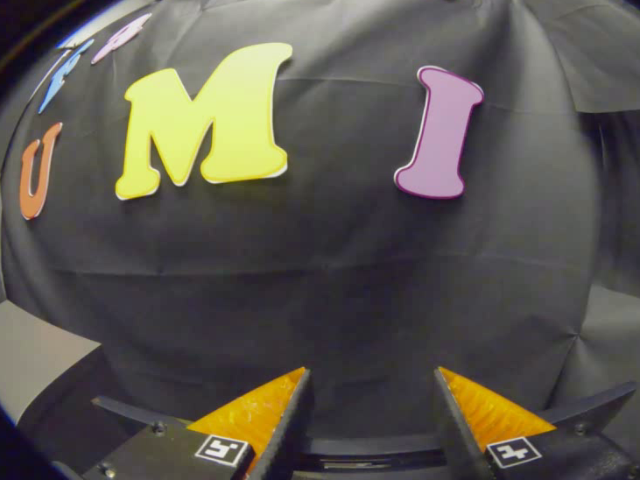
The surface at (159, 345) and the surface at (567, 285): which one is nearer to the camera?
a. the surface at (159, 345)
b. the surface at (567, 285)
b.
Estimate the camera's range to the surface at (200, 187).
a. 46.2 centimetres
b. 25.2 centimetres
a.
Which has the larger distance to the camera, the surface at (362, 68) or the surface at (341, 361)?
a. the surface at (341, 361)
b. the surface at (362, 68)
a.
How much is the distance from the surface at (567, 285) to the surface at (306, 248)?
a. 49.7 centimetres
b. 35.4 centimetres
a.
